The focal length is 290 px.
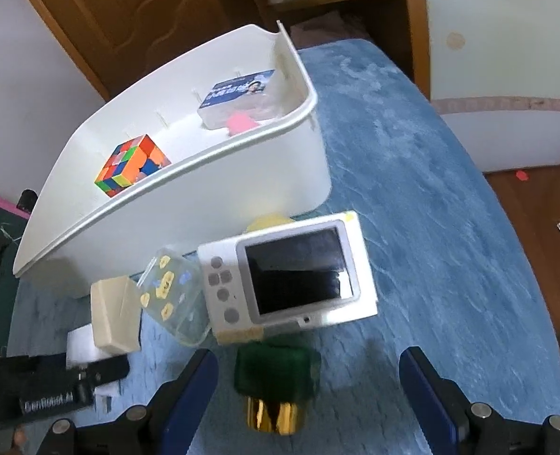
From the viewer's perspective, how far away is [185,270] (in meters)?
0.181

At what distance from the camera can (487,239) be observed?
14.8cm

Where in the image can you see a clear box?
(176, 290)

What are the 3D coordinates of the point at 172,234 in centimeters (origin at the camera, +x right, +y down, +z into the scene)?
(-7.6, 0.3, 19.7)

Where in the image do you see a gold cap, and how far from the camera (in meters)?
(274, 416), 0.116 meters

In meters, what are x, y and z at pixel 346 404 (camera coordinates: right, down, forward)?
(0.034, 0.092, 0.129)

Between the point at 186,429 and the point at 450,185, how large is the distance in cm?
20.6

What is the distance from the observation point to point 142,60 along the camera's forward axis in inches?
42.67

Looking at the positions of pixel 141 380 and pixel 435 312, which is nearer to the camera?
pixel 435 312

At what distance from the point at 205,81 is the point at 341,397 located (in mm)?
361

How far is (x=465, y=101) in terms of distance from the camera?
66.5 cm

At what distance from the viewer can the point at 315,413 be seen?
5.17 inches

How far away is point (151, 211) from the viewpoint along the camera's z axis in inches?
6.81

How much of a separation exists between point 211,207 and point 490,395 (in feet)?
0.642

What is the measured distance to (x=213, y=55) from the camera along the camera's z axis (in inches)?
11.88

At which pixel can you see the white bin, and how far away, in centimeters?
(210, 195), 17.1 centimeters

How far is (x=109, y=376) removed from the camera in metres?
0.163

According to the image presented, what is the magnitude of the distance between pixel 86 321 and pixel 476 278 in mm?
330

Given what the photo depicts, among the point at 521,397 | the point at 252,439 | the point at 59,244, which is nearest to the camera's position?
the point at 521,397

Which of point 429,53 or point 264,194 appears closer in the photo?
point 264,194
